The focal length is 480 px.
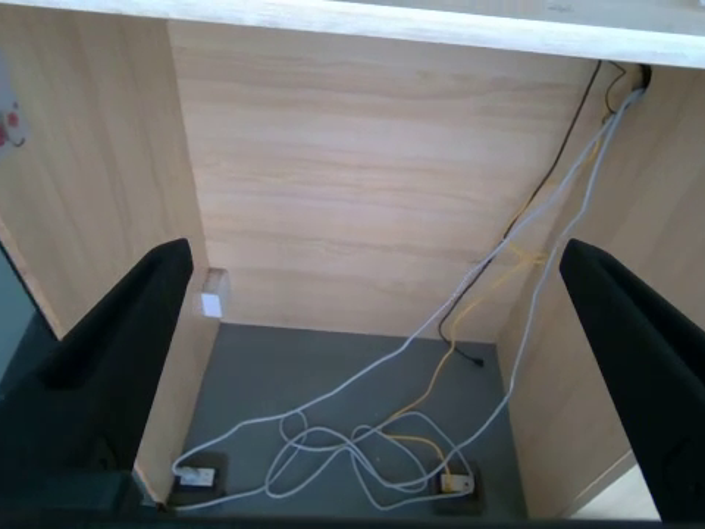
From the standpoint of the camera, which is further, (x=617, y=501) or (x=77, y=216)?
(x=617, y=501)

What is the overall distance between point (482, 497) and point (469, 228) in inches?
20.59

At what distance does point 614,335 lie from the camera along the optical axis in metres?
0.109

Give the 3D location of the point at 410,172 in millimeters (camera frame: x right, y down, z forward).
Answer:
(101, -158, 877)

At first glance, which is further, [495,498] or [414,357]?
[414,357]

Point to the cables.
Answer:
(375, 426)

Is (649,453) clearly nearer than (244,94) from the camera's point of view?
Yes

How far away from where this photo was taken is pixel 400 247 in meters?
0.997

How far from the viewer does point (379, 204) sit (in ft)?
3.040

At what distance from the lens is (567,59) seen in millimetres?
739

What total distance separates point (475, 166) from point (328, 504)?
68.4cm

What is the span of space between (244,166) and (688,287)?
681 mm

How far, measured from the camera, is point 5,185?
42.8 cm

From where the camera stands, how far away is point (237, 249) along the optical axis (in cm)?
101.6

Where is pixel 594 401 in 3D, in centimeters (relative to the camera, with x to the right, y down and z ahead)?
(37.4, 21.4, 77.8)

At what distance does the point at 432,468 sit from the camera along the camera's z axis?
0.997 m

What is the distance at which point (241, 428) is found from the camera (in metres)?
1.020

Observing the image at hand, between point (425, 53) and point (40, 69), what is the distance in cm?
50.3
